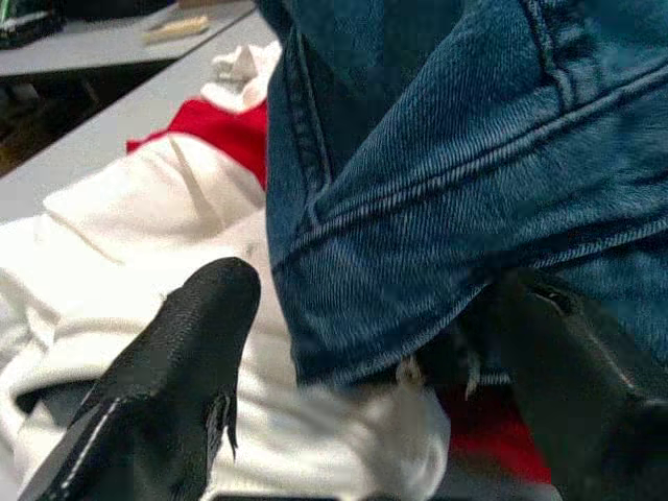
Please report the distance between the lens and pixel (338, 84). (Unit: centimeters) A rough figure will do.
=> approximately 12 cm
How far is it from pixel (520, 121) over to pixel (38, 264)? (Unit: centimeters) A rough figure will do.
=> approximately 23 cm
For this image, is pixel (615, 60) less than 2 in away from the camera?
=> no
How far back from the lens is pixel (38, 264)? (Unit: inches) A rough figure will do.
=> approximately 8 in
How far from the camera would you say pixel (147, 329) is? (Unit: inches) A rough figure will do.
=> approximately 3 in
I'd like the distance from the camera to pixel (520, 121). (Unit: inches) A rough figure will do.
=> approximately 3 in
